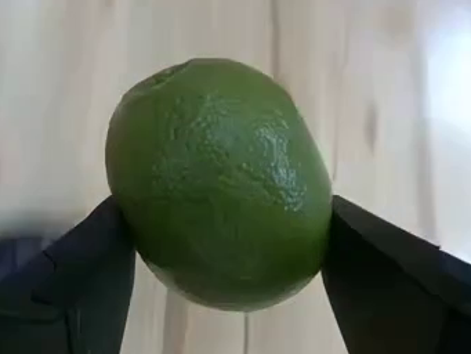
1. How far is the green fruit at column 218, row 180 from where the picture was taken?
81 mm
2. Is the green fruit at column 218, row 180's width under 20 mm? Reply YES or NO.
NO
